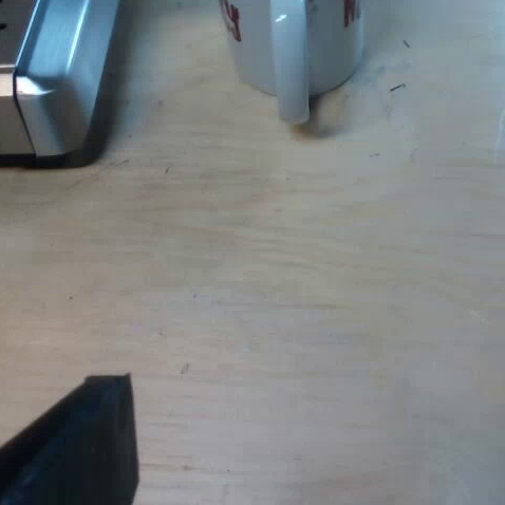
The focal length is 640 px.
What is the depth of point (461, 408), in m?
0.277
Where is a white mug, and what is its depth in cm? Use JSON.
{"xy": [296, 48], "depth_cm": 30.2}
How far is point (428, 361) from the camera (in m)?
0.288
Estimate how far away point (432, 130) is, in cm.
35.6
